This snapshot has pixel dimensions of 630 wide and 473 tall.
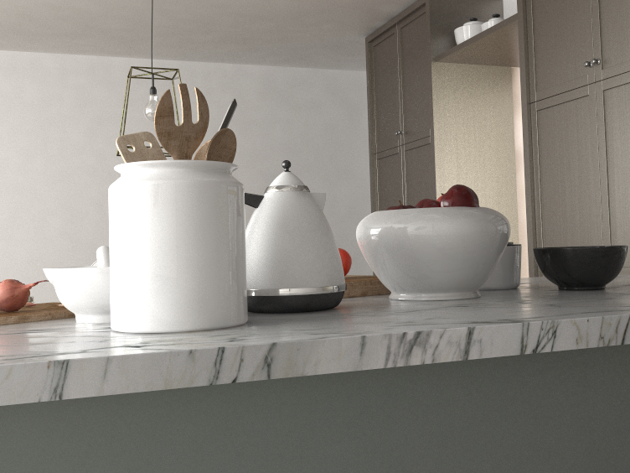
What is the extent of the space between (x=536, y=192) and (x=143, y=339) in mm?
3013

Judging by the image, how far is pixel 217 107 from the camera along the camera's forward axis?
620 cm

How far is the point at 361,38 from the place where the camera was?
5565mm

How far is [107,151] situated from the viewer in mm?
5919

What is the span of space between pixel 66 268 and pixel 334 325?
396 mm

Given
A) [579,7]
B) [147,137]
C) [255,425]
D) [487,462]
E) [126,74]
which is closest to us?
[255,425]

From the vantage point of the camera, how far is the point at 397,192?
16.8ft

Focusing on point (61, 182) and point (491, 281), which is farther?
point (61, 182)

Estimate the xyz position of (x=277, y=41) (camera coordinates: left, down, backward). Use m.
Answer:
(0.28, -1.47, -5.59)

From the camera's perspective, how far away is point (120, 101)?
595 centimetres

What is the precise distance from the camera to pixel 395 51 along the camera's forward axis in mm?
5066

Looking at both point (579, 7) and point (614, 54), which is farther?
point (579, 7)

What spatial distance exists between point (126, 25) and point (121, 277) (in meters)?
4.58

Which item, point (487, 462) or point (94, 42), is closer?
point (487, 462)

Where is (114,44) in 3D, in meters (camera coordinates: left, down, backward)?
(1.50, -1.44, -5.58)

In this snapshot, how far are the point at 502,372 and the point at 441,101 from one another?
148 inches

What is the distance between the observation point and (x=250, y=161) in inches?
247

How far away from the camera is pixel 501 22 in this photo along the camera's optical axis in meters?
3.83

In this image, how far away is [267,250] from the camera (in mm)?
1106

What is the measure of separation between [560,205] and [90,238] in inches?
150

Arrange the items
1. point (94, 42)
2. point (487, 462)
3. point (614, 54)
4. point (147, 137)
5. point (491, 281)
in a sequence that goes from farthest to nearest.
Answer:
point (94, 42)
point (614, 54)
point (491, 281)
point (147, 137)
point (487, 462)

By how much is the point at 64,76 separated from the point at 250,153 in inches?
61.9

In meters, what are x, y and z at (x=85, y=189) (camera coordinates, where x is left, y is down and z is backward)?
(1.78, -0.37, -5.87)
